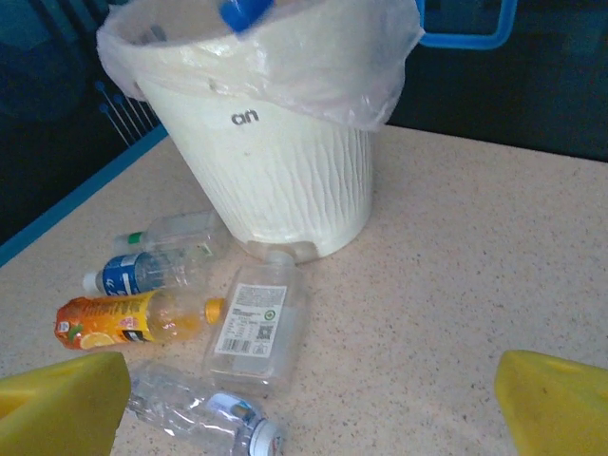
### Estimate the sideways and vertical offset of the white cap located at 267,439 from the gripper's line of sight. Spell it out.
four centimetres left, twenty-three centimetres down

### Whether the label located at 250,327 is to the gripper's right.
no

### fingertips to the white cap located at 267,439, forward component along the tool axis only? Spell it out.
fourteen centimetres

### Robot, how far forward along the gripper's pointing direction is the label located at 250,327 from your fingertips? Spell it out.
twenty-four centimetres

